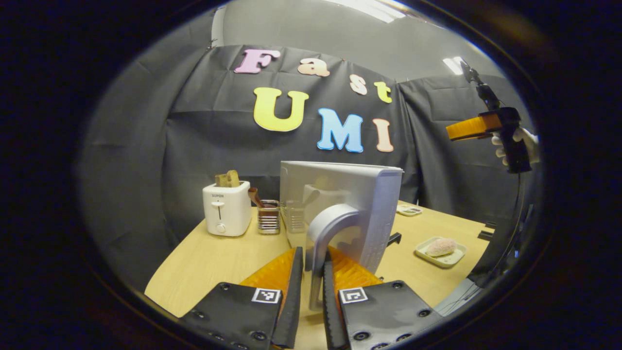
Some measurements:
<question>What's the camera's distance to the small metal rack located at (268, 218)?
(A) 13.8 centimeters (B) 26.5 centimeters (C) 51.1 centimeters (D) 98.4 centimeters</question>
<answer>(C) 51.1 centimeters</answer>
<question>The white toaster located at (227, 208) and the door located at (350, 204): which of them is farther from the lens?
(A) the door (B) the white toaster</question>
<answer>(B) the white toaster</answer>
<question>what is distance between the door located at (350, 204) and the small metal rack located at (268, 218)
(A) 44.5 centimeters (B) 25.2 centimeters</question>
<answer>(A) 44.5 centimeters</answer>
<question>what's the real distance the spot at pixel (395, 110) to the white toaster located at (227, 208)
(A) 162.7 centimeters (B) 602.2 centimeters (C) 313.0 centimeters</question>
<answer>(A) 162.7 centimeters</answer>
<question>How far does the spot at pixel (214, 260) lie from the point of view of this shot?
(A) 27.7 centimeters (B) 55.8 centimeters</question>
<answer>(A) 27.7 centimeters</answer>
